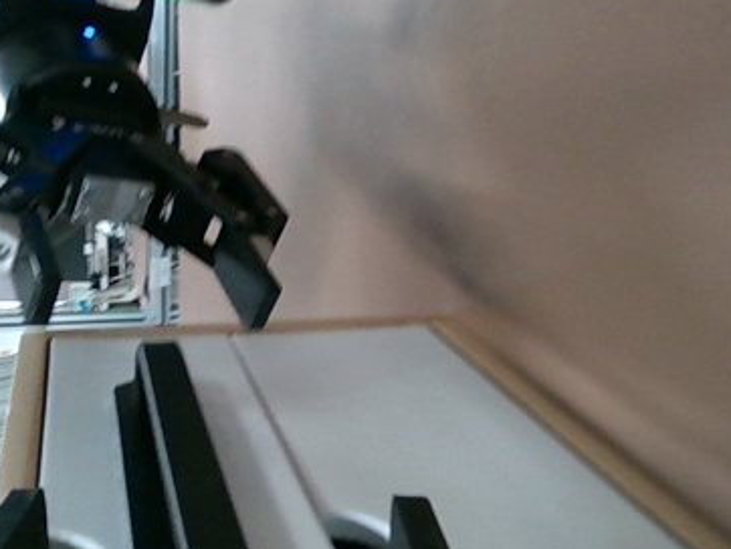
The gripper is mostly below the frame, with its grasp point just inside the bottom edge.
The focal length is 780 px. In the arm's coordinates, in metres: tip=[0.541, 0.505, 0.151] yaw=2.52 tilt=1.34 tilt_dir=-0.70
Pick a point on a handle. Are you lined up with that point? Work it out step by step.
Handle: pixel (198, 533)
Spot straight below the gripper: (222, 525)
Error right in the image ≈ -0.002 m
Error up in the image ≈ -0.002 m
Image right, in the arm's axes = (cos(yaw), sin(yaw)) = (cos(2.52), sin(2.52)) = (-0.813, 0.582)
Image up, in the arm's axes = (-sin(yaw), cos(yaw)) = (-0.582, -0.813)
Move = error right × image right + error up × image up = -0.002 × (-0.813, 0.582) + (-0.002) × (-0.582, -0.813) = (0.003, 0.000) m
Goal = tip + move = (0.541, 0.505) + (0.003, 0.000) = (0.544, 0.505) m
Distance to move = √(0.003² + 0.000²) = 0.003 m
Lined up (within 0.02 m)? 0.003 < 0.02, so yes
